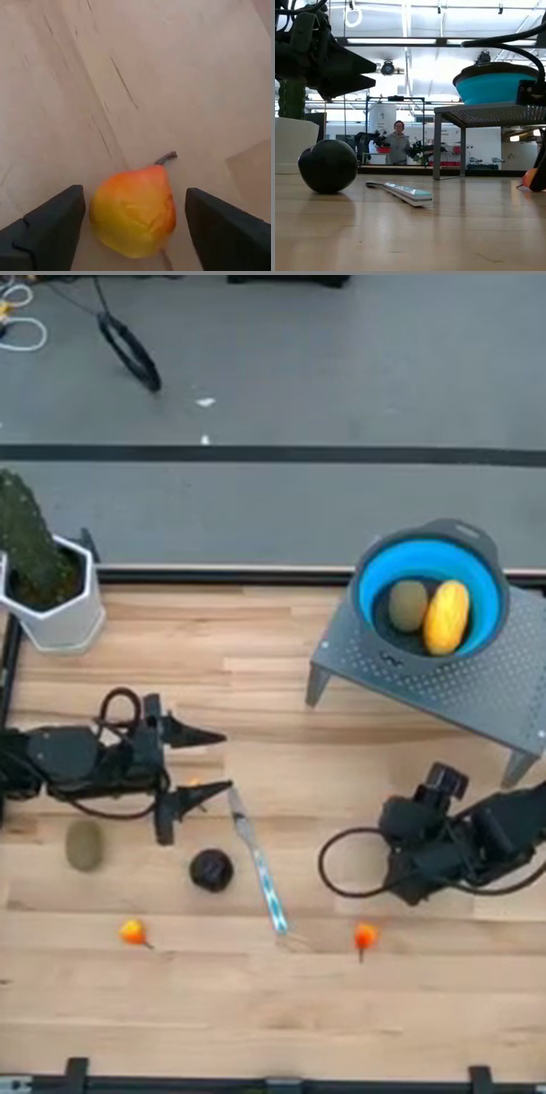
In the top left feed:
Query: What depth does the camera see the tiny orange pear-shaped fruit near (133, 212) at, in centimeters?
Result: approximately 8.6 cm
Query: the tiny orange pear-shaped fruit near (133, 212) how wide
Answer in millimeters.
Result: approximately 30 mm
